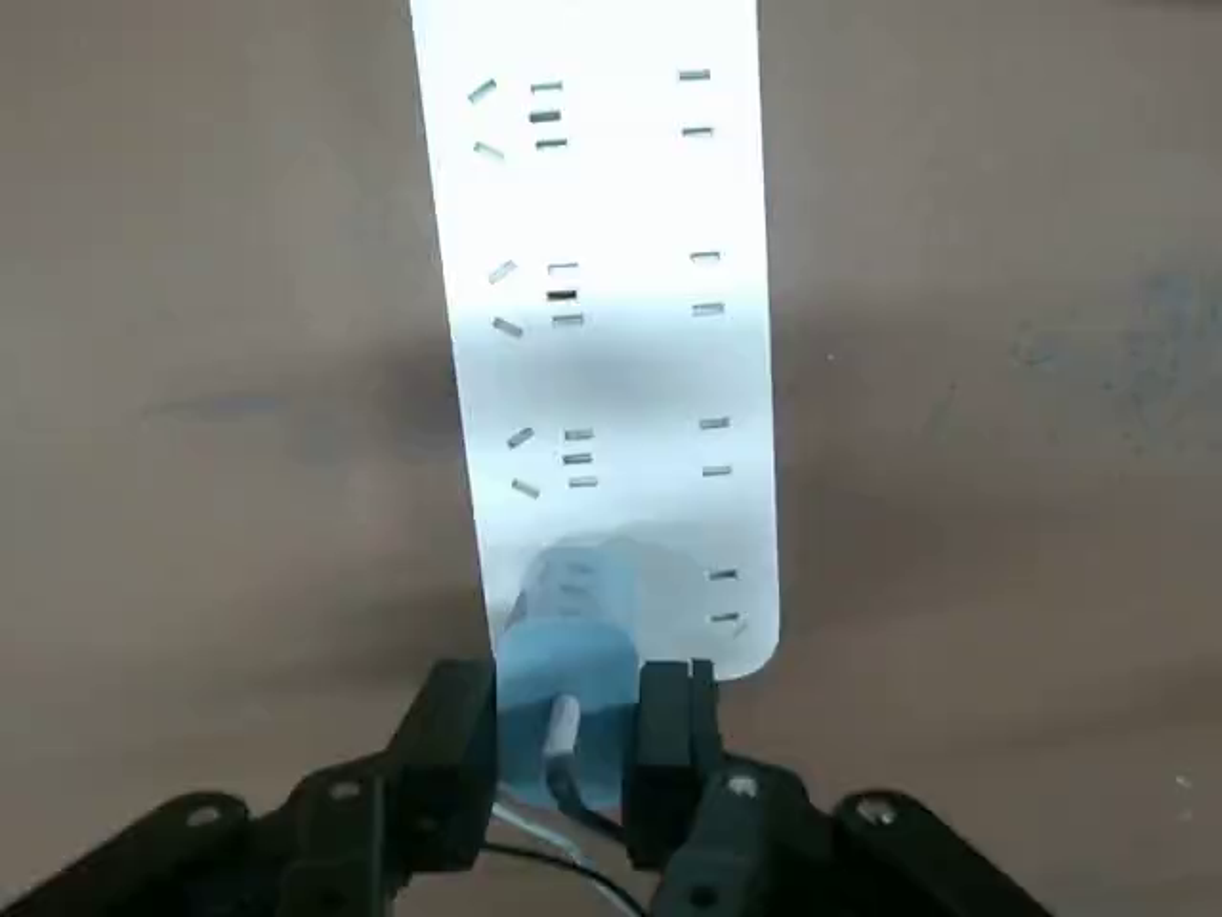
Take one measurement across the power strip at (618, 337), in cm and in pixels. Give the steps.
Physical span ≈ 7.9 cm
Edges: (453, 344), (768, 332)
Apparent span = √((768 - 453)² + (344 - 332)²) = 315 px
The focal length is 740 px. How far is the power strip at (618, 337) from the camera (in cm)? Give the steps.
Distance = focal length × physical span / apparent span = 740 × 7.9 / 315 = 18.6 cm
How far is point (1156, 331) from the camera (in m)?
0.21
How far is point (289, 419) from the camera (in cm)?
20.9
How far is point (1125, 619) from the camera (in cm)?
23.3
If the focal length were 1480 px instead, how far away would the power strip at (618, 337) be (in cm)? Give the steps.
Distance = focal length × physical span / apparent span = 1480 × 7.9 / 315 = 37.1 cm
